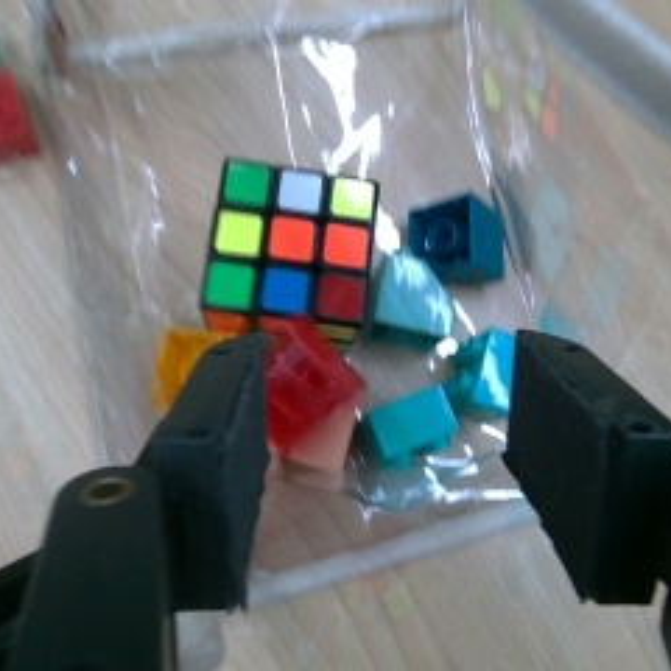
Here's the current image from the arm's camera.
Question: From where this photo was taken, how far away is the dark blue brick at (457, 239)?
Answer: 25.9 cm.

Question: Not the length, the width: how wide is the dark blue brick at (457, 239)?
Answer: 4.1 cm.

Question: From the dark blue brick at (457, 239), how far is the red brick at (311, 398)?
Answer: 10.0 cm.

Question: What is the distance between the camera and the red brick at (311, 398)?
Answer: 20.7 cm.

